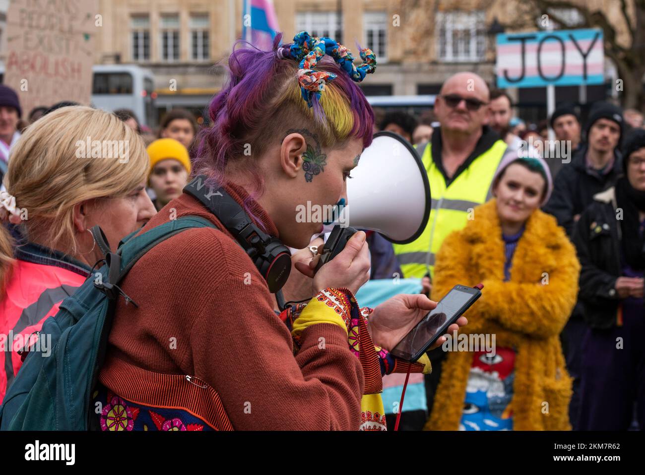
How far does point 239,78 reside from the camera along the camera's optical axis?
5.50 feet

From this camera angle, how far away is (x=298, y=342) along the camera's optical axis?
62.9 inches

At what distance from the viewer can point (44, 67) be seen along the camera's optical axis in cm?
600

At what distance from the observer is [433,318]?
1925 millimetres

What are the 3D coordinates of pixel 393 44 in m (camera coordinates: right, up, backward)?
(3.02, 8.17, -31.48)

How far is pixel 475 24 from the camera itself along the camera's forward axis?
2386 cm

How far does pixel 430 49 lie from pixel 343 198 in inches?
1204

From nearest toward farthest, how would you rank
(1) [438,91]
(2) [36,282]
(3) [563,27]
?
(2) [36,282] → (3) [563,27] → (1) [438,91]

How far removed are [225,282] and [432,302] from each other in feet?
2.46

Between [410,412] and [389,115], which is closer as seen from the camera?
[410,412]

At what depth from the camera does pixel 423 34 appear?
22.7 meters

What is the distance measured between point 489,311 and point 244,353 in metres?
2.41

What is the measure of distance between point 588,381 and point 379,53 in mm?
29368

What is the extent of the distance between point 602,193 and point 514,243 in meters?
1.13

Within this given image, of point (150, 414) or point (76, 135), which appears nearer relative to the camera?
point (150, 414)

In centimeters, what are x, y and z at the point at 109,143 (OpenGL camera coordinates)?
(-62, 27, -217)

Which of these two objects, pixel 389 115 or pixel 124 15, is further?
pixel 124 15

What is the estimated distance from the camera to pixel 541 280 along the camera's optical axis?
12.1ft

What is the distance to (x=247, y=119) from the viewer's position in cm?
161

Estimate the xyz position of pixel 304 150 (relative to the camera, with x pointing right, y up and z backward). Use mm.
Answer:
(-39, 187, -1599)

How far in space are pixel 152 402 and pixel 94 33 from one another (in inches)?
215

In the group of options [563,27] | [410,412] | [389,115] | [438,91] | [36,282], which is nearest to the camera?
[36,282]

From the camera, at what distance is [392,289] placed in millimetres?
3654
